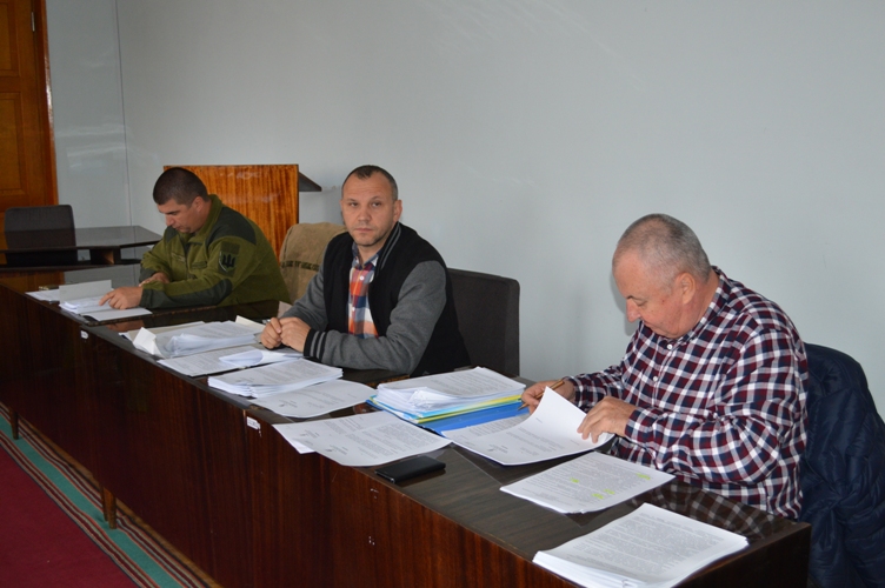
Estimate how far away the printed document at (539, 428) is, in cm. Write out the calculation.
Endpoints: (444, 432), (612, 435)
Real size ≈ 37.9 cm
Size in pixels = √((612 - 444)² + (435 - 432)²) = 168 px
Focal length ≈ 1030 px
Depth = focal length · real size / size in pixels = 1030 · 37.9 / 168 = 232.4 cm
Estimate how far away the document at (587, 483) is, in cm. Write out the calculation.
Endpoints: (501, 490), (673, 476)
Real size ≈ 34.6 cm
Size in pixels = √((673 - 501)² + (490 - 476)²) = 173 px
Depth = focal length · real size / size in pixels = 1030 · 34.6 / 173 = 206.0 cm
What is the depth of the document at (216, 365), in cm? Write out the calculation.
Endpoints: (157, 361), (302, 355)
Real size ≈ 42.2 cm
Size in pixels = √((302 - 157)² + (361 - 355)²) = 145 px
Depth = focal length · real size / size in pixels = 1030 · 42.2 / 145 = 299.8 cm
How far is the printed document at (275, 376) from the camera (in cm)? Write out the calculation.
Endpoints: (208, 383), (342, 372)
Real size ≈ 37.4 cm
Size in pixels = √((342 - 208)² + (383 - 372)²) = 134 px
Depth = focal length · real size / size in pixels = 1030 · 37.4 / 134 = 287.5 cm
